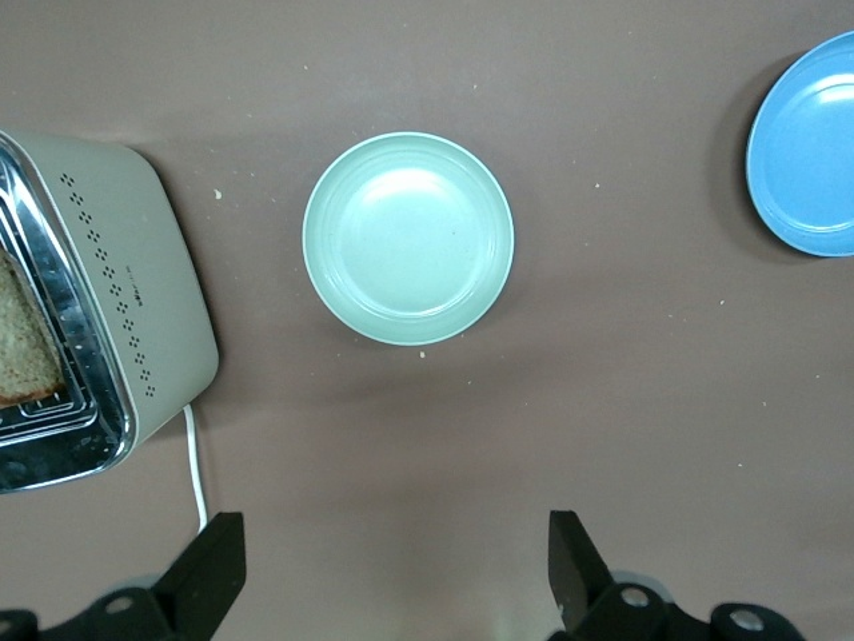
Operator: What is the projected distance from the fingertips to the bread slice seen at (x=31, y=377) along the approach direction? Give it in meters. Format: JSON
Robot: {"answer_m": 0.180}
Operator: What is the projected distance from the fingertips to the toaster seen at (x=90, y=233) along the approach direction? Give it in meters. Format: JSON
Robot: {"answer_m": 0.201}
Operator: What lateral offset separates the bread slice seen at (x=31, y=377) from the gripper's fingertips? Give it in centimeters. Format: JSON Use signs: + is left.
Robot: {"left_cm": 25.8}
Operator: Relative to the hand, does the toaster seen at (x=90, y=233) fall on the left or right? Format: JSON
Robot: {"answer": "left"}
